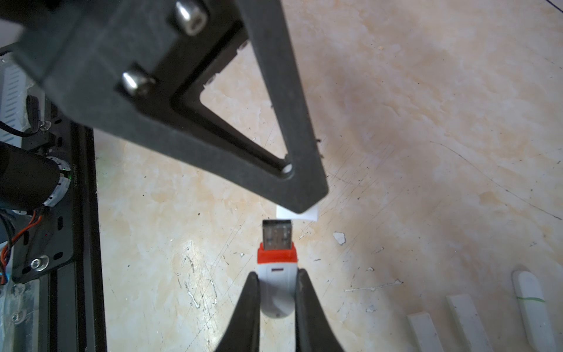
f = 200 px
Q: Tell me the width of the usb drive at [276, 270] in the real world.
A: 1.8 centimeters.
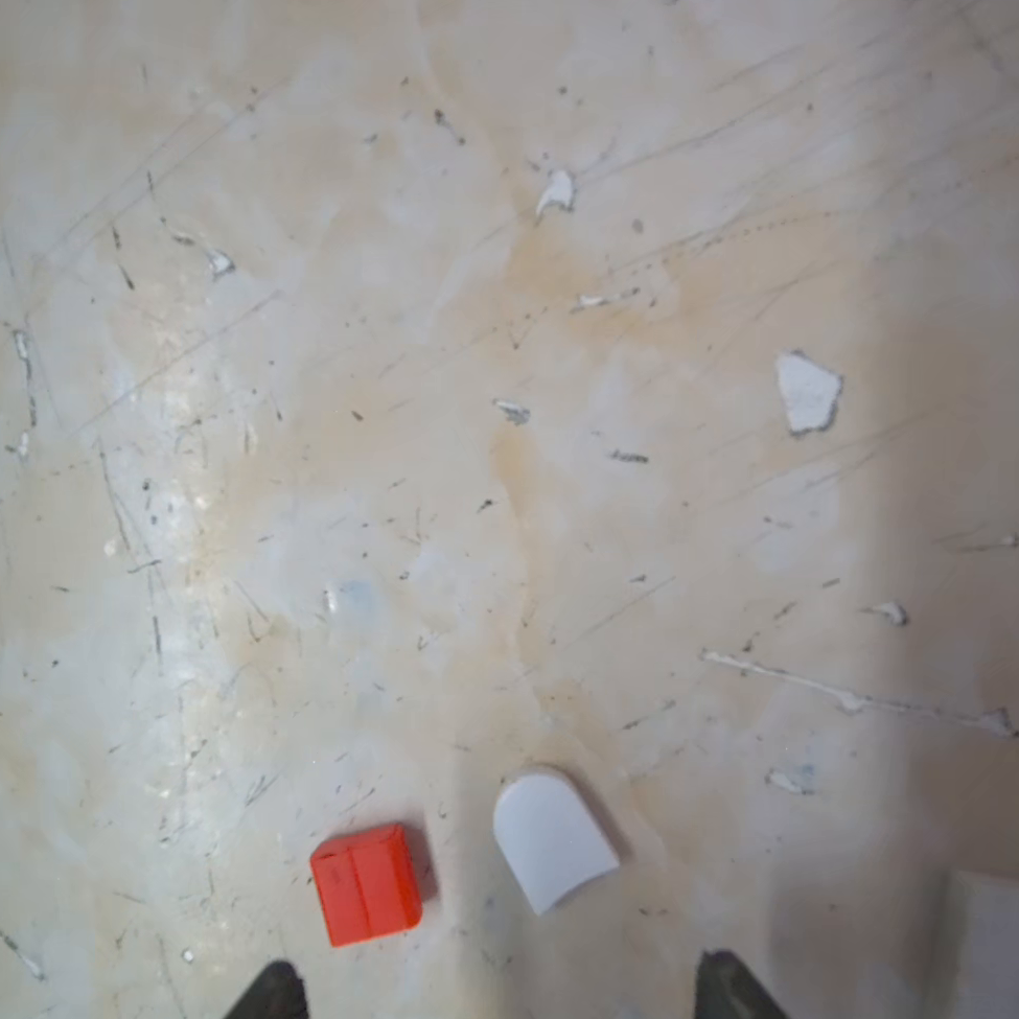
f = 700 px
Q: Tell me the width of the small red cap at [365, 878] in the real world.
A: 1.7 centimeters.
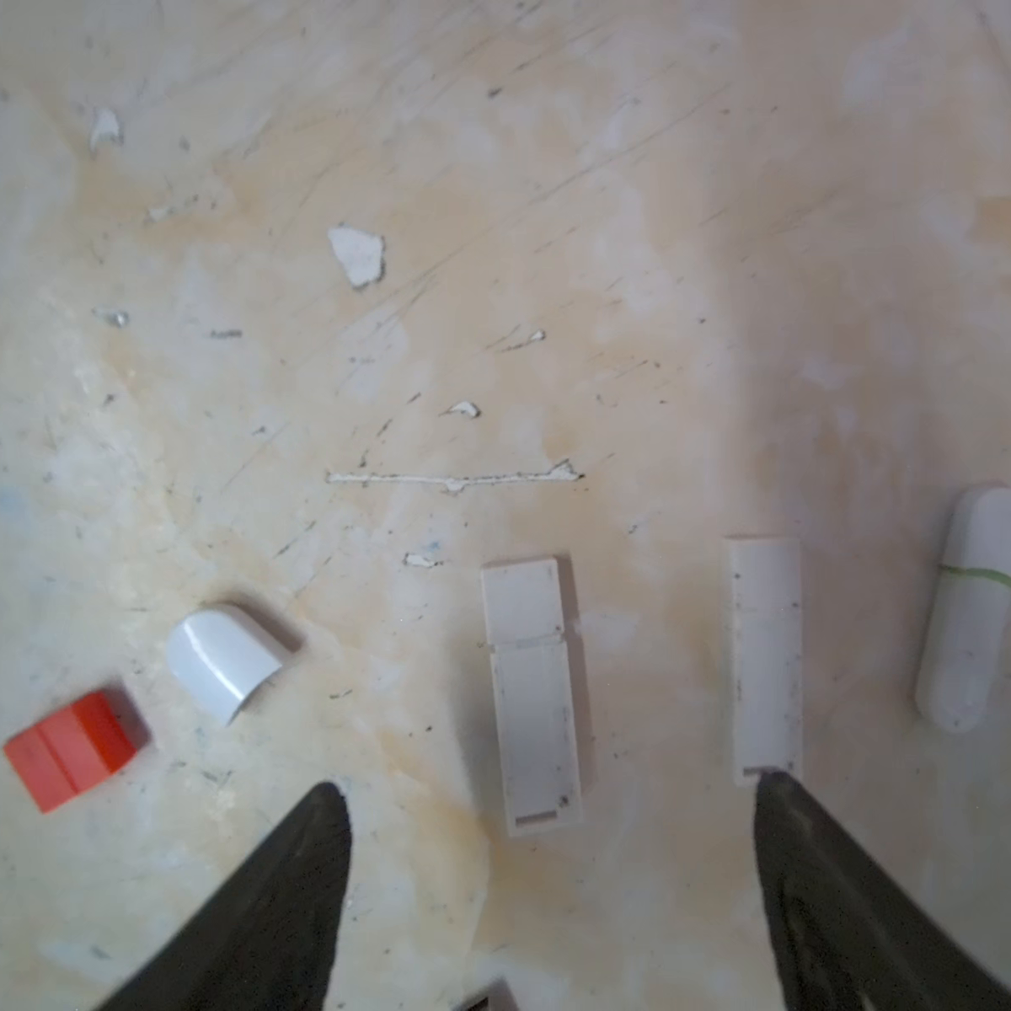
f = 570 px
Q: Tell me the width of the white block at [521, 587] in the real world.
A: 1.8 centimeters.
